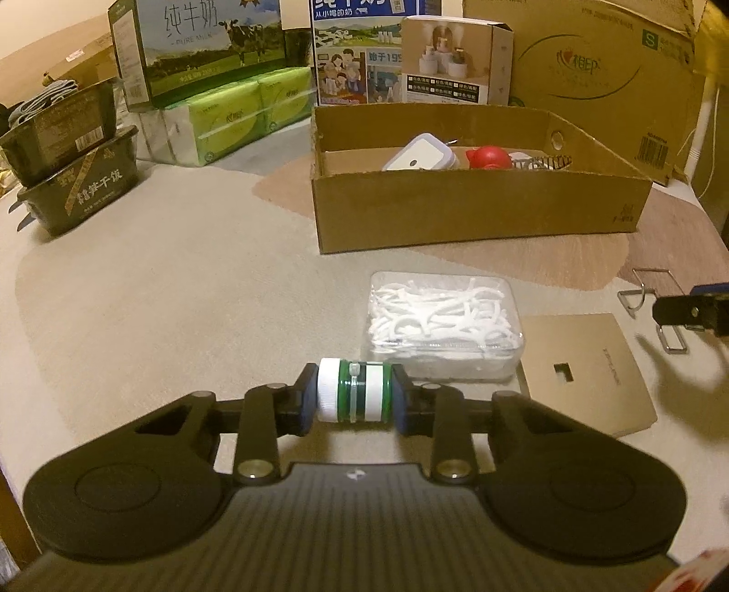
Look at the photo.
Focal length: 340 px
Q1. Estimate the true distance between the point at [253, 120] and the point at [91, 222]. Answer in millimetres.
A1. 271

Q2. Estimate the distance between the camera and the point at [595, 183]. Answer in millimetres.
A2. 224

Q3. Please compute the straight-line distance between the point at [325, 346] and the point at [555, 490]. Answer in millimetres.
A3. 154

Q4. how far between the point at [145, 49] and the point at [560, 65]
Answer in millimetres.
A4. 590

